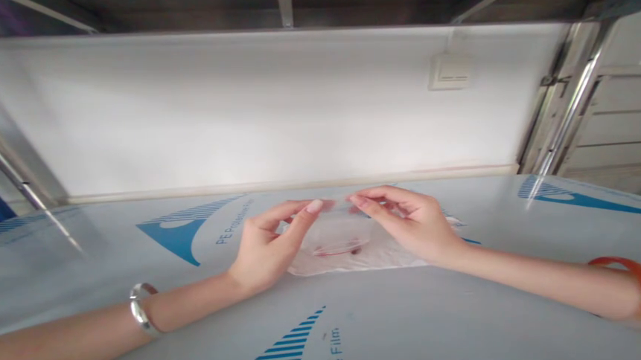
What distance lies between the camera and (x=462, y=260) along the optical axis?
0.628 feet

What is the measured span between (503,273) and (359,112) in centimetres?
53.2

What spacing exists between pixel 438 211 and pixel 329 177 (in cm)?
42.8

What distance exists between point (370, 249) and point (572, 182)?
0.56 meters

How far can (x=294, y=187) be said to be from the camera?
2.057ft

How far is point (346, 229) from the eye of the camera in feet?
1.11

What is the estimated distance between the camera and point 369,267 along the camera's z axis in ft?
0.80

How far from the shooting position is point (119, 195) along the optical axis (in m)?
0.58

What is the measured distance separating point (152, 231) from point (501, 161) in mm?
845

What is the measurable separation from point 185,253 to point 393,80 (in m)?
0.63

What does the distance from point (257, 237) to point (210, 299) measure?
0.07 m

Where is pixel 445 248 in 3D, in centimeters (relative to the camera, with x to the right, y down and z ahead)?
(10.9, 8.0, 19.7)

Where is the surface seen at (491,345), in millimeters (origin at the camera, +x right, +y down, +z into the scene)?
(120, 155, 148)

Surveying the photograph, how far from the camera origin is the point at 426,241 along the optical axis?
0.20 meters

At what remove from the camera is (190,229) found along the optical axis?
378mm

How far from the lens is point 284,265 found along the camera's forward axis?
20.1 centimetres

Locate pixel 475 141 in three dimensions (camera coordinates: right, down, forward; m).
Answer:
(0.415, -0.137, 0.643)

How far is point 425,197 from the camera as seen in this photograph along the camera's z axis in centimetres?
21.6
